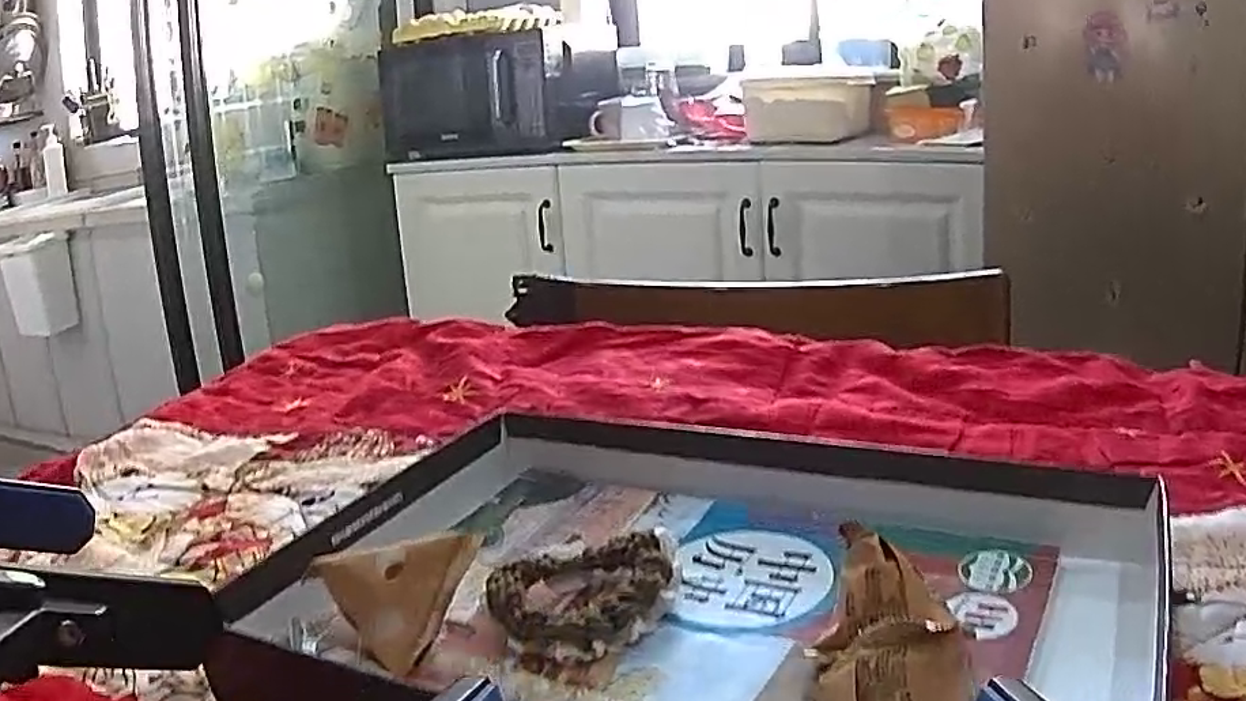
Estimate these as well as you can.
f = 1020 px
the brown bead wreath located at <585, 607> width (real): 6.5cm.
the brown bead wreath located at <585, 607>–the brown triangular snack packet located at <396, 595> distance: 6.8cm.
